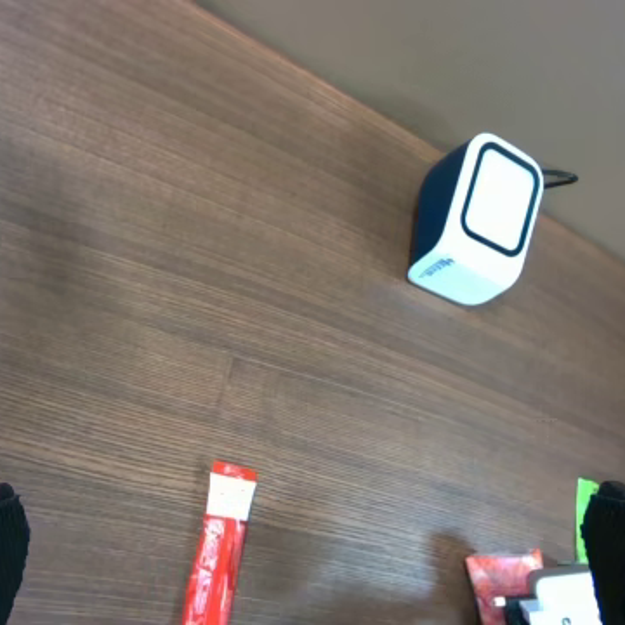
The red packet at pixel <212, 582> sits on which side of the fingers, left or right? left
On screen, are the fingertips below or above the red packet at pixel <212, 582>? above
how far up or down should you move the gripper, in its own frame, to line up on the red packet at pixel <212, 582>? down 22.6 cm
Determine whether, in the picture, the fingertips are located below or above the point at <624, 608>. above
